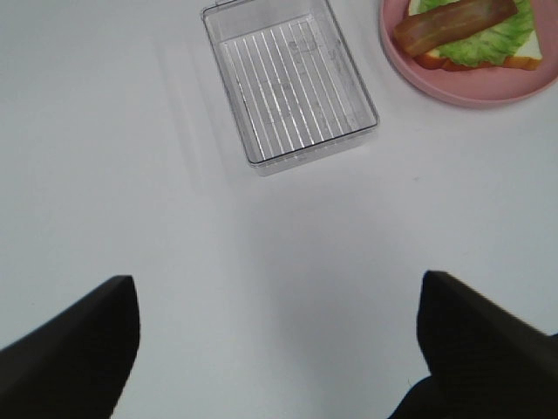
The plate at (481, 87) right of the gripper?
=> Yes
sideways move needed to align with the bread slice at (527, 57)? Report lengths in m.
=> 0.261 m right.
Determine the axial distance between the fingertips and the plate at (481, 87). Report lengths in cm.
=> 36.1 cm forward.
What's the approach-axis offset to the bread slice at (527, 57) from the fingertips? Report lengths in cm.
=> 35.9 cm in the pointing direction.
